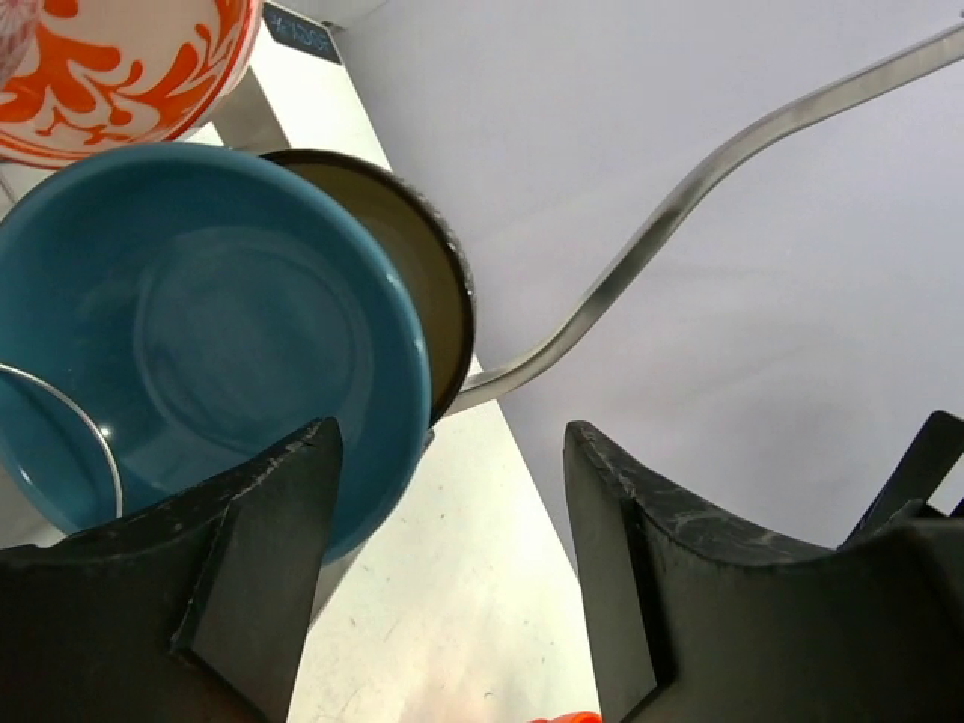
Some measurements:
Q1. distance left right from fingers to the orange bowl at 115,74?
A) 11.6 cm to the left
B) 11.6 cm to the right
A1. A

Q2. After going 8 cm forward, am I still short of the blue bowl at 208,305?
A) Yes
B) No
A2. B

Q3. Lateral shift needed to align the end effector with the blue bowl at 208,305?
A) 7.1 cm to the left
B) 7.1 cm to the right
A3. A

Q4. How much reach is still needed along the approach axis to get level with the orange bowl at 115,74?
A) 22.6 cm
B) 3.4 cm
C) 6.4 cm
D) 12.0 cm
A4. D

